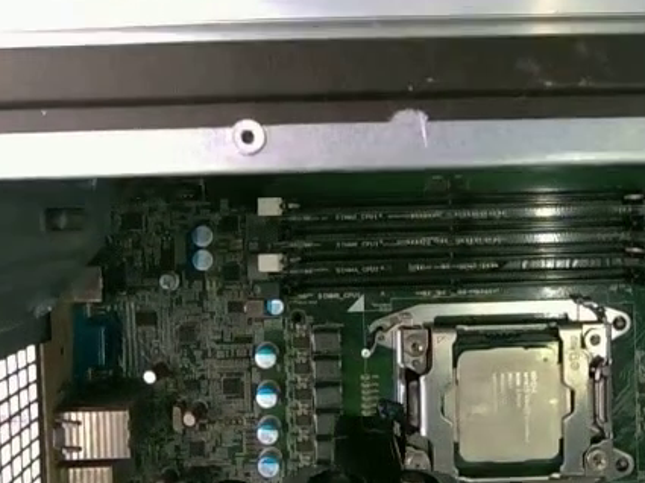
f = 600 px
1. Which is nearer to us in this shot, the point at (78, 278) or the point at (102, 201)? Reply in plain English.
Of the point at (78, 278) and the point at (102, 201), nearest the camera position is the point at (102, 201).
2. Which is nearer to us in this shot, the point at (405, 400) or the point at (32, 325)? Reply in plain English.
Of the point at (405, 400) and the point at (32, 325), nearest the camera position is the point at (32, 325).
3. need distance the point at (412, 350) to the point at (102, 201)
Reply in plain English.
As the crow flies, the point at (412, 350) to the point at (102, 201) is 0.126 m.
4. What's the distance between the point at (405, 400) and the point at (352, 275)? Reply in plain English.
The distance from the point at (405, 400) to the point at (352, 275) is 0.052 m.
